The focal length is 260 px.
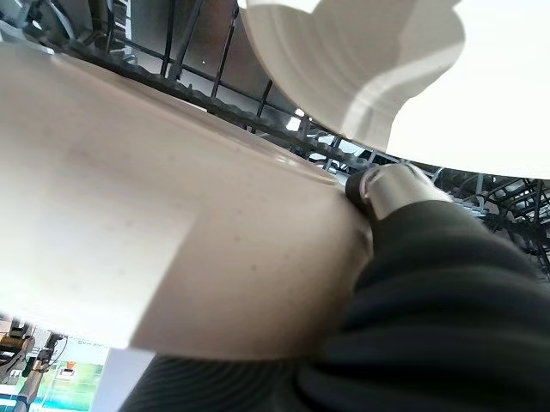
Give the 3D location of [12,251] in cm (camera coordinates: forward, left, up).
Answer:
(7.2, 7.0, -1.2)

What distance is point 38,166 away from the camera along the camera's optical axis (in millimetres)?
73

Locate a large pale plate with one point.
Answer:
(173, 223)

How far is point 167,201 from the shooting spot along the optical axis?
3.09 inches

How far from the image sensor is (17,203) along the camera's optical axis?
0.234ft

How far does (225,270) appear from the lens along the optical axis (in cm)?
7.9

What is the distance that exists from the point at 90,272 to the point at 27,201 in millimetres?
26

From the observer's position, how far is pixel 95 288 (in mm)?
75

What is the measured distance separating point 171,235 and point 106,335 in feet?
0.11

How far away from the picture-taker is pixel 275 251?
0.08 meters

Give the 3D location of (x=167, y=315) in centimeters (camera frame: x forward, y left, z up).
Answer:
(7.6, 2.9, -3.1)

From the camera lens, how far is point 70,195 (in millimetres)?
74

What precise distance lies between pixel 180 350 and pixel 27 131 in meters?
0.08

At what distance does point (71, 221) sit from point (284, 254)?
62 mm

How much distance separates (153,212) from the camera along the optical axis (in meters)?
0.08
